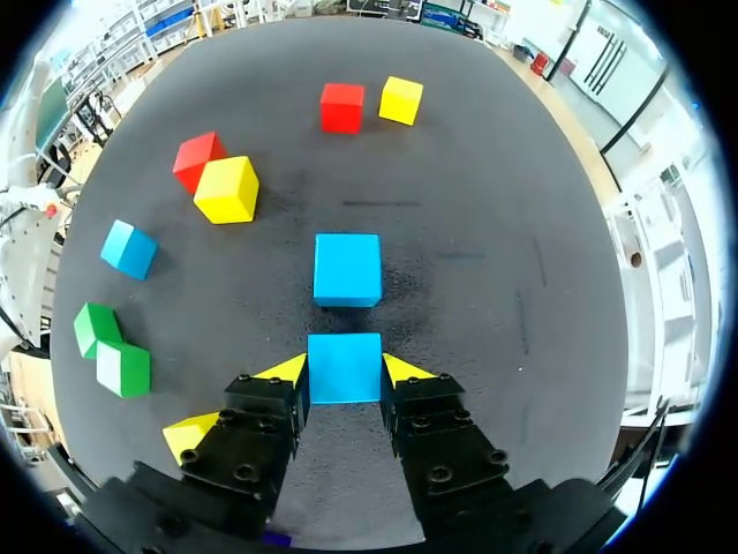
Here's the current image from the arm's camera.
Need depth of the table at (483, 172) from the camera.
approx. 16.9 cm
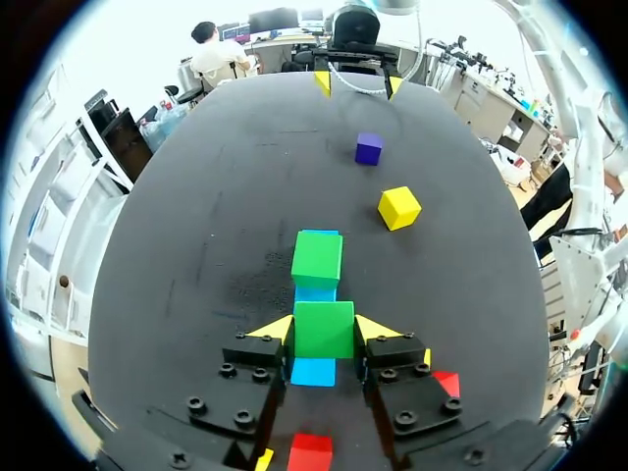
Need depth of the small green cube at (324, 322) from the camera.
approx. 10.1 cm
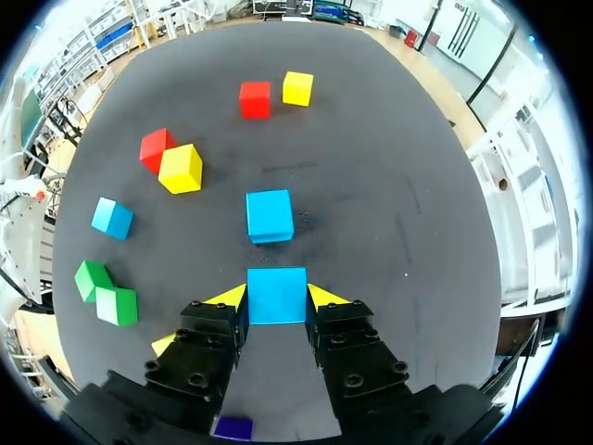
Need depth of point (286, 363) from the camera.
approx. 12.2 cm
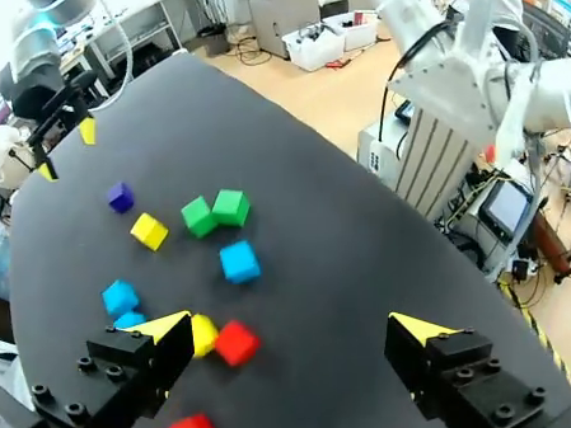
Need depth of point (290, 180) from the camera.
approx. 33.9 cm
